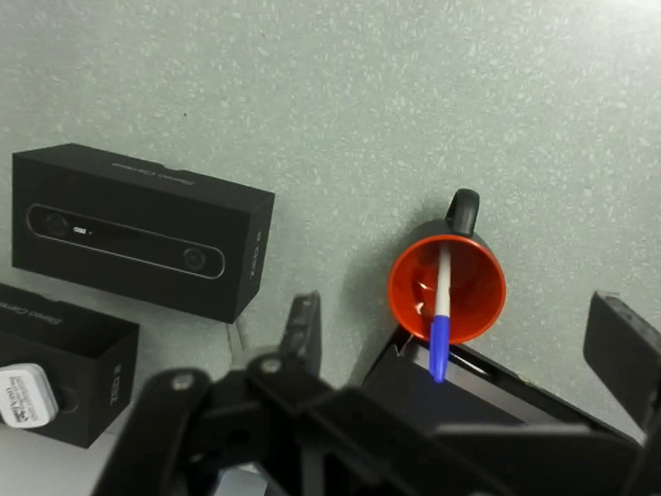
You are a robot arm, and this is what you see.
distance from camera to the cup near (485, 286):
41 centimetres
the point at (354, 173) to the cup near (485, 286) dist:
15 centimetres
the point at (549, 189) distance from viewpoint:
43 centimetres
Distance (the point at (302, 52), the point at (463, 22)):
13 centimetres
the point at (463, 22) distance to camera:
40 centimetres
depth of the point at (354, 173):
45 centimetres
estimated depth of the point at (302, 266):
49 centimetres
